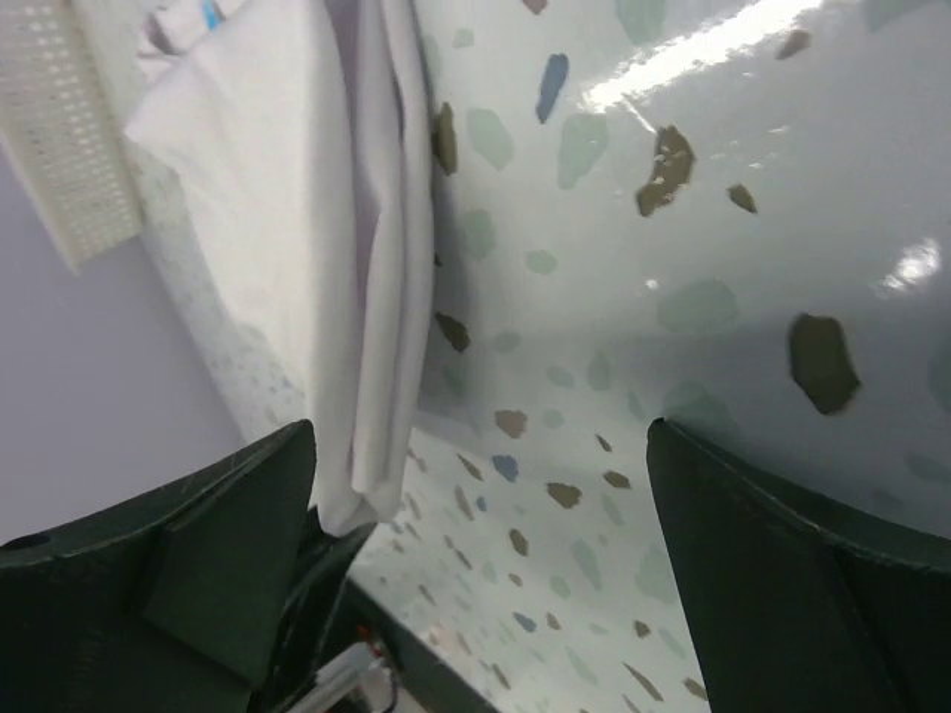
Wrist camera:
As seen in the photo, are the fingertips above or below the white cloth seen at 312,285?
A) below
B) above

A)

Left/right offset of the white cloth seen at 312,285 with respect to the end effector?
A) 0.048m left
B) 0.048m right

A)

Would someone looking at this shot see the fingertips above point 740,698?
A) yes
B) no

A)

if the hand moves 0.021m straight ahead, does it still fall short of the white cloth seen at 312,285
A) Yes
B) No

A)

